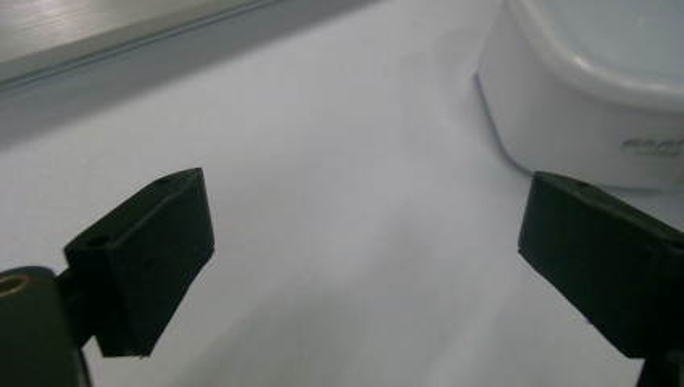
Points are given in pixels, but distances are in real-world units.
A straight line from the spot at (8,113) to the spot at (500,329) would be 25.2 cm long.
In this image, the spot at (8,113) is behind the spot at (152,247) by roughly 10.3 cm.
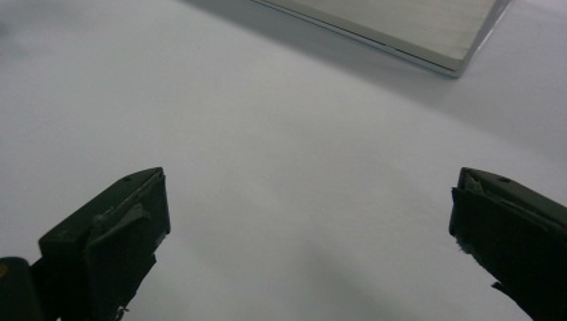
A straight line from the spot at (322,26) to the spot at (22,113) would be 26.4 cm long.
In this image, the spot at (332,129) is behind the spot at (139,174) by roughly 12.1 cm.
